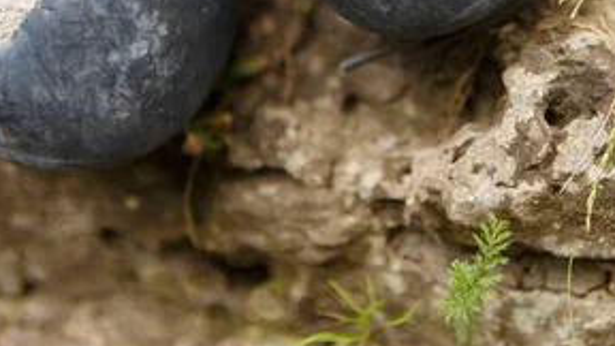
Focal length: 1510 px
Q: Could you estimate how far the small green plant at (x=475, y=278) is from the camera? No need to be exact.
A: Roughly 0.41 metres from the viewpoint.
